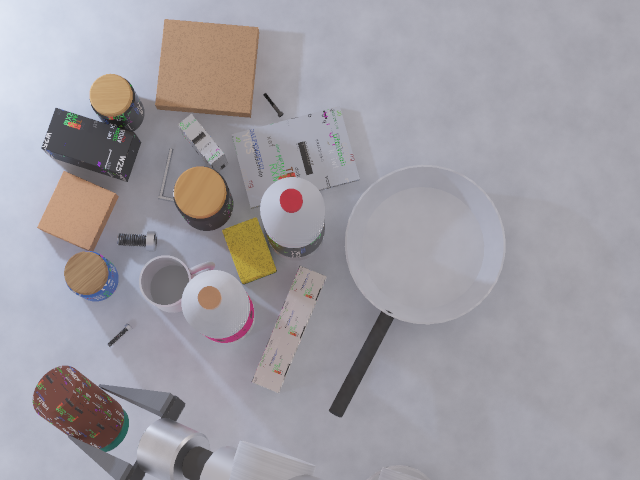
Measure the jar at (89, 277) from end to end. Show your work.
Actual span ≈ 6.6 cm
Edges: (80, 296), (101, 255)
Apparent span = √((101 − 80)² + (296 − 255)²) = 46 px
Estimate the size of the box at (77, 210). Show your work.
Actual span ≈ 9.5 cm
Edges: (64, 240), (91, 183)
Apparent span = √((91 − 64)² + (240 − 183)²) = 63 px
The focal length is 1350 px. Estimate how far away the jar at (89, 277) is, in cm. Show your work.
Distance = focal length × actual span / apparent span = 1350 × 6.6 / 46 = 193.7 cm
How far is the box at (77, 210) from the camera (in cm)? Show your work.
Distance = focal length × actual span / apparent span = 1350 × 9.5 / 63 = 203.6 cm
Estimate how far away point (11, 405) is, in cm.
202.2
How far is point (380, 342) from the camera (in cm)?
198.6
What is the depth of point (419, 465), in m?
2.009
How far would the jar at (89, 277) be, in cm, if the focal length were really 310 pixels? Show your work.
Distance = focal length × actual span / apparent span = 310 × 6.6 / 46 = 44.5 cm
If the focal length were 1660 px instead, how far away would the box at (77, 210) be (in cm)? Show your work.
Distance = focal length × actual span / apparent span = 1660 × 9.5 / 63 = 250.3 cm
